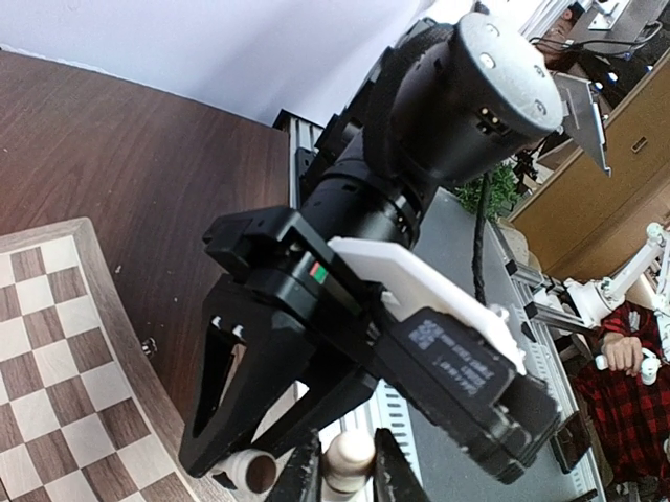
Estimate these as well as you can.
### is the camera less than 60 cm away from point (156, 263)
Yes.

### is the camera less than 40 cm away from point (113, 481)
Yes.

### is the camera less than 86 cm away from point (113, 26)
Yes.

